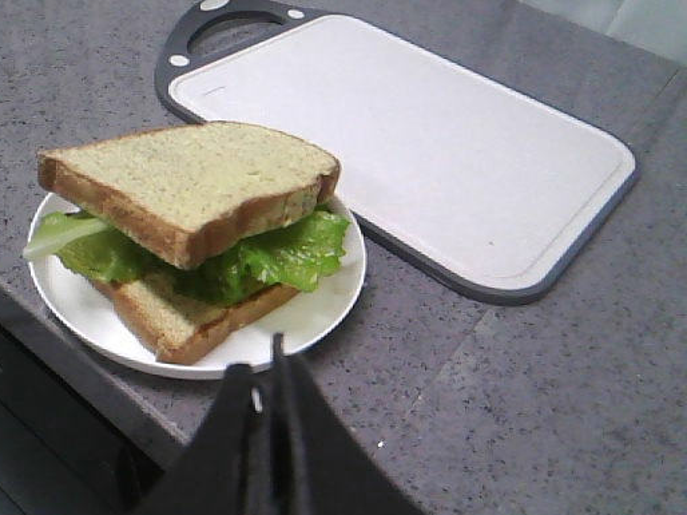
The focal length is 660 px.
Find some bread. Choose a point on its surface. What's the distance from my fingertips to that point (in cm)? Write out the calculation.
Where the fingertips would meet: pixel (272, 411), depth ≈ 11.7 cm
Bread: pixel (186, 189), depth ≈ 31.4 cm
Ahead = object depth - fingertip depth = 31.4 - 11.7 = 19.7 cm
Right of the fingertips ≈ -3.6 cm
Down from the fingertips ≈ -5.2 cm
Distance = √(ahead² + right² + down²) = √(19.7² + (-3.6)² + (-5.2)²) = 20.7 cm
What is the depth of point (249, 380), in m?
0.10
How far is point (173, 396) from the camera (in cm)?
31.0
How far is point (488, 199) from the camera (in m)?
0.44
